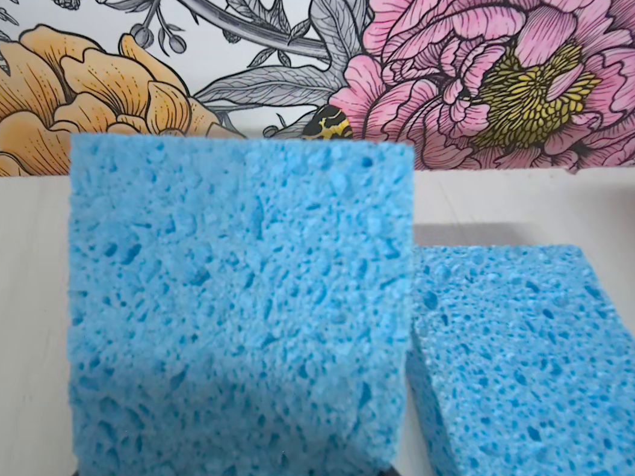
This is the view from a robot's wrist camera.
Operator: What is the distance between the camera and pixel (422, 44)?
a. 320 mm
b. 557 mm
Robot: a
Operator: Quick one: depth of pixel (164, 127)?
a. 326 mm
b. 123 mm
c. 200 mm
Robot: a
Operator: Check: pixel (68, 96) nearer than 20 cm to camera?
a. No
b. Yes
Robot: a
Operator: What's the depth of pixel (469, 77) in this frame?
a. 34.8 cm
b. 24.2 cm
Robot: a
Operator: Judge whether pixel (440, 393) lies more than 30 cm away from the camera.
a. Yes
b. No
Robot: b
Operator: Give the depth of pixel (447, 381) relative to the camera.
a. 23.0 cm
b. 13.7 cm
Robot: b
